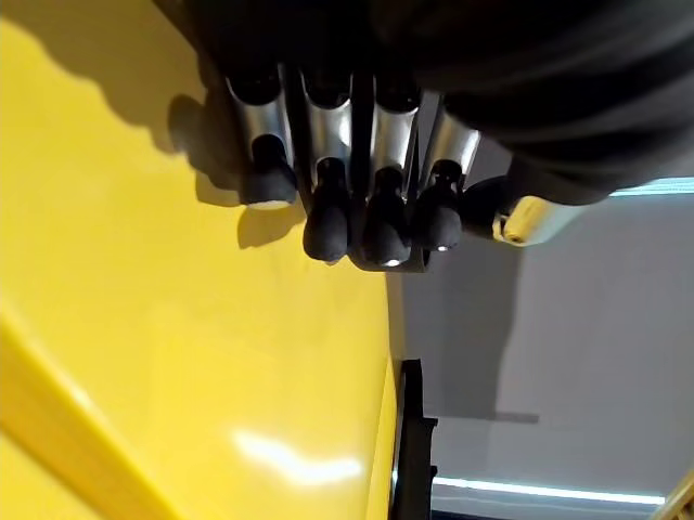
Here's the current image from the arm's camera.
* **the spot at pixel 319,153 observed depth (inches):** 4.5
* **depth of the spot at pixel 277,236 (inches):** 5.8
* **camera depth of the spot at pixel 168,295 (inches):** 3.4
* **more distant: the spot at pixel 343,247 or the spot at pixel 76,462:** spot at pixel 343,247
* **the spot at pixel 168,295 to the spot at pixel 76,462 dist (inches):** 1.5
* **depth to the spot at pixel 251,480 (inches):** 5.1
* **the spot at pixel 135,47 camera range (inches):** 3.0
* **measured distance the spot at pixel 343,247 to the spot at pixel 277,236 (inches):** 1.9
